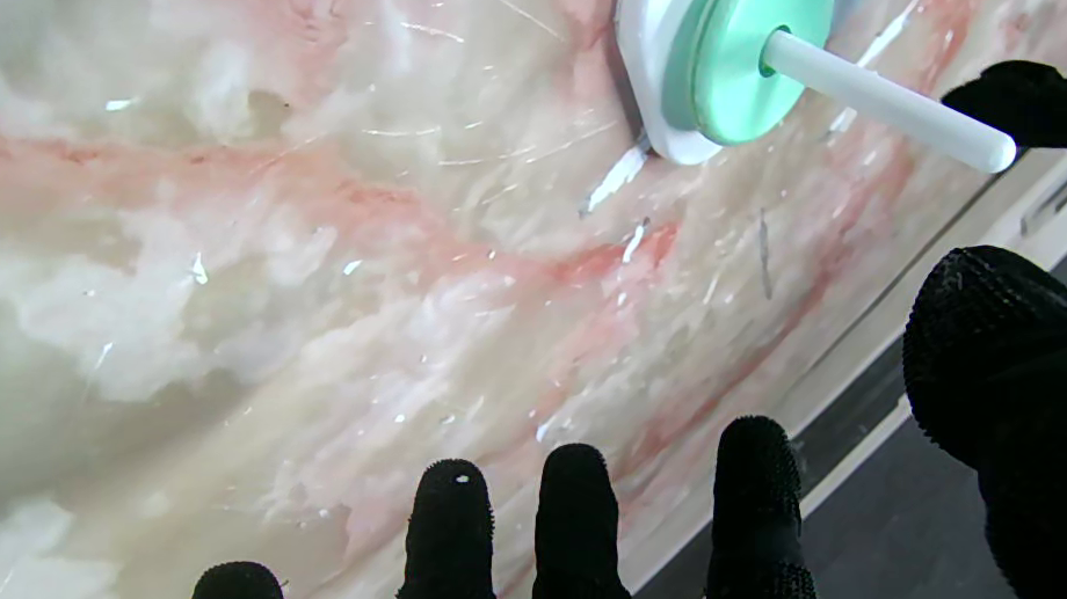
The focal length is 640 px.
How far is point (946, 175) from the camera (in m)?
0.510
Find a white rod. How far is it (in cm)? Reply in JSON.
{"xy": [970, 140], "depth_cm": 17.1}
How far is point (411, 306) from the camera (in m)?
0.195
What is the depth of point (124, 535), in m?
0.175
